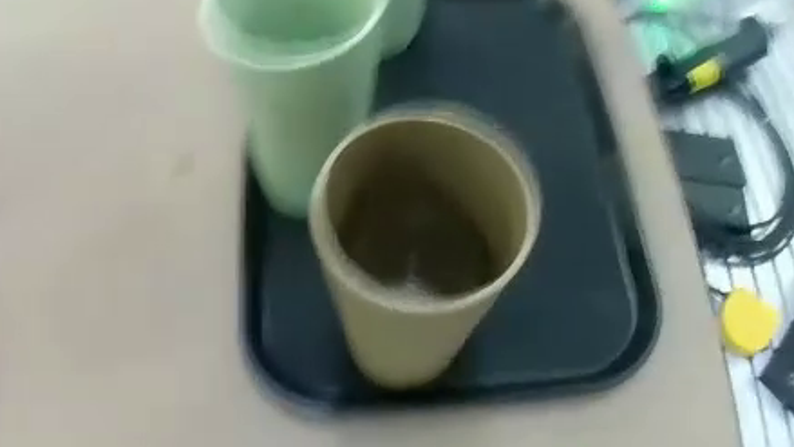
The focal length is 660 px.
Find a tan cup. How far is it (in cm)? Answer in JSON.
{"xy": [424, 209], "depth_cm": 34.5}
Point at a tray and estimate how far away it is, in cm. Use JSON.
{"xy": [500, 49], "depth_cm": 48.4}
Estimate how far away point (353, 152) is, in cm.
26.9
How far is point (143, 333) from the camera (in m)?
0.391
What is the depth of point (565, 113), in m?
0.462
